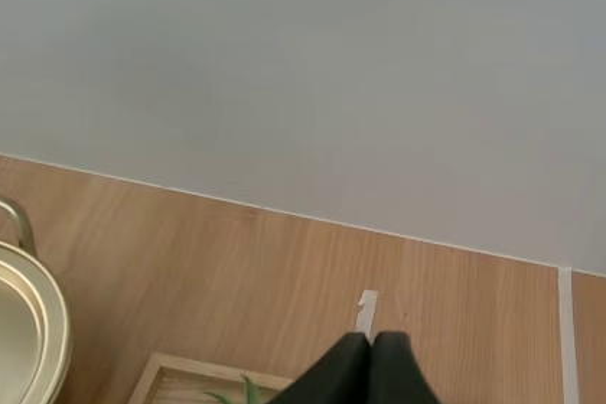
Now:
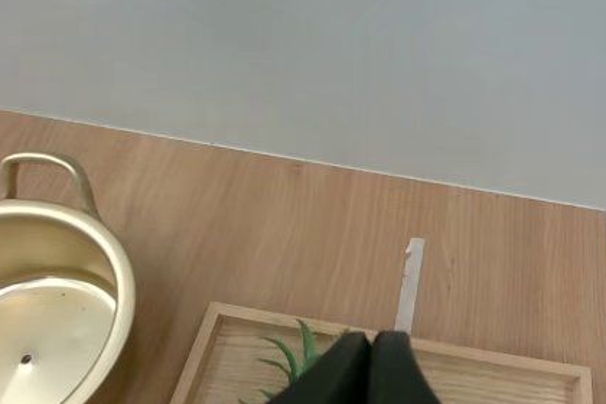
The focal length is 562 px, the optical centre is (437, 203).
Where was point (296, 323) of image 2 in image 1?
[240, 377]
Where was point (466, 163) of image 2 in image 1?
[422, 217]
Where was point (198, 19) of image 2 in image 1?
[159, 66]
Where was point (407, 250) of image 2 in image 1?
[360, 302]
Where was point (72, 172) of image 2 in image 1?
[11, 212]
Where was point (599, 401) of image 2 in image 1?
out of view
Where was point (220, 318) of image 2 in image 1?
[161, 370]
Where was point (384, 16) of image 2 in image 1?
[346, 74]
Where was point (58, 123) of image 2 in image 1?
[3, 159]
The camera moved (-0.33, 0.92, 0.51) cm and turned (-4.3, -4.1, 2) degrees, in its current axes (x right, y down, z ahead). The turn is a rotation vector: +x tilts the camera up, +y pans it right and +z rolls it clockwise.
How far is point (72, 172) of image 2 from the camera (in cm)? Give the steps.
Same point in image 1: (11, 212)
Lens distortion: too large to triangulate
Depth by eye ≈ 34.9 cm
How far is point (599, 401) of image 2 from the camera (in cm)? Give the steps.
Same point in image 1: out of view, so can't triangulate
Depth by eye ≈ 39.0 cm
